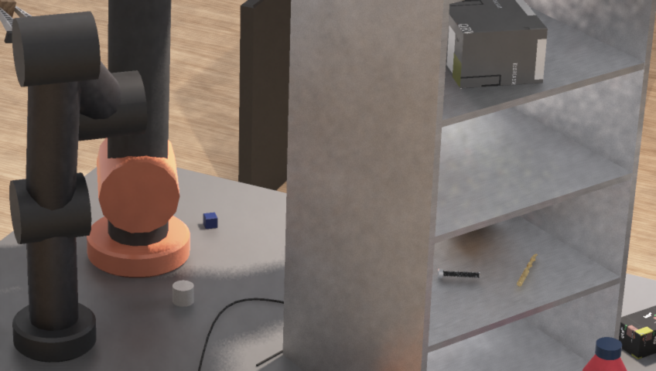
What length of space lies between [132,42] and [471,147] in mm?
469

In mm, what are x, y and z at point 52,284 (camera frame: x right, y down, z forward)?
(-338, 121, 2420)

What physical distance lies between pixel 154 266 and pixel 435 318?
50.6 centimetres

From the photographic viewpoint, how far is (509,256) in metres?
2.420

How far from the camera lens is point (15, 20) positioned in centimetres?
221.2

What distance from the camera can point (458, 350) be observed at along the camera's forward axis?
8.164ft

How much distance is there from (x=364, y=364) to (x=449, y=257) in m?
0.183

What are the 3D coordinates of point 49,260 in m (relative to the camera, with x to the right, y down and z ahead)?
(-0.340, 0.092, 2.405)

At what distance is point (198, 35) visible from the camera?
5.237 metres

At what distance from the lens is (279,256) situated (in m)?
2.711

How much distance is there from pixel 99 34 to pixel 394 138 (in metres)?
3.155

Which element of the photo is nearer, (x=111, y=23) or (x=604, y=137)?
(x=604, y=137)

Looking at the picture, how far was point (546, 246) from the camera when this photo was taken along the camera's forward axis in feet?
8.025

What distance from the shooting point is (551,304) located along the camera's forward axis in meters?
2.325

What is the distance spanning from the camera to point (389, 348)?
2.275 metres

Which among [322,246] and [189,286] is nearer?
[322,246]

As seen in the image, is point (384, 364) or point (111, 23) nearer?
point (384, 364)
